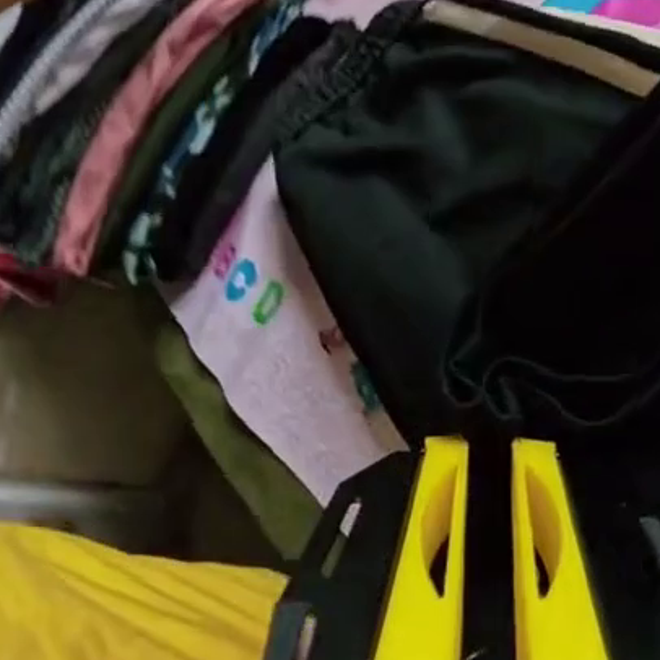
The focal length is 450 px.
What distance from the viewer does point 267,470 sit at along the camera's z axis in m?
0.32

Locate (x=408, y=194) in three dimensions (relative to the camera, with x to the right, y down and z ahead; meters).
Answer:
(0.046, -0.088, 0.290)

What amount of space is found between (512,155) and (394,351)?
0.14 m

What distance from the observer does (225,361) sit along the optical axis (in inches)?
15.18

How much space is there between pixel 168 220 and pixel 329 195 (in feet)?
0.67

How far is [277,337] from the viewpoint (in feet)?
1.15

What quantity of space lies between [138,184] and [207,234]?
8.5 cm

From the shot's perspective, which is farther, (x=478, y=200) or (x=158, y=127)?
(x=158, y=127)

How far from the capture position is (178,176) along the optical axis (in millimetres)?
435

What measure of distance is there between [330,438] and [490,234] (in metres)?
0.15

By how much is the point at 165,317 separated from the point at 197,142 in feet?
0.60

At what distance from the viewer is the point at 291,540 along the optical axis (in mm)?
288

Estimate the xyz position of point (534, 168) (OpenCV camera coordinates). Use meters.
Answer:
(0.107, -0.096, 0.235)

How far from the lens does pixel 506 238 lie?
0.23 meters

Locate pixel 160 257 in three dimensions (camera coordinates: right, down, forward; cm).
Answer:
(-16.8, -7.4, 45.3)

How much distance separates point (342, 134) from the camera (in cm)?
34.1

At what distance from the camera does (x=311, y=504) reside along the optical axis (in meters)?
0.28

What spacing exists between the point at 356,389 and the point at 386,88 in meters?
0.22

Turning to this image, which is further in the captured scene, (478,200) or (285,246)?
(285,246)

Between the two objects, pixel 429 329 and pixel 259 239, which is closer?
pixel 429 329

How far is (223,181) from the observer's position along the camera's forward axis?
1.521 feet
